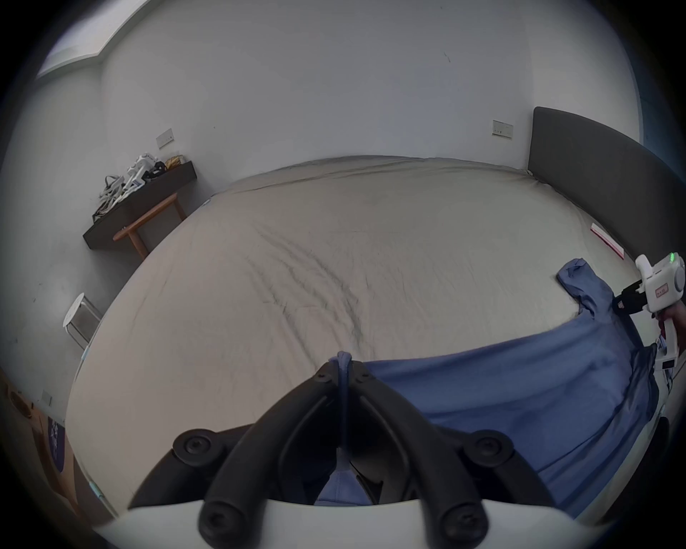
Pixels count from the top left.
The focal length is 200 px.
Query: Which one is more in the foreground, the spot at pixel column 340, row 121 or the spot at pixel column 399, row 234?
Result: The spot at pixel column 399, row 234.
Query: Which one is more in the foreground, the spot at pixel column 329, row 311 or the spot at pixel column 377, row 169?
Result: The spot at pixel column 329, row 311.
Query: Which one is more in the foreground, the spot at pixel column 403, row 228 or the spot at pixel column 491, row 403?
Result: The spot at pixel column 491, row 403.
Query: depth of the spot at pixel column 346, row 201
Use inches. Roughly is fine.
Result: Approximately 22 inches.
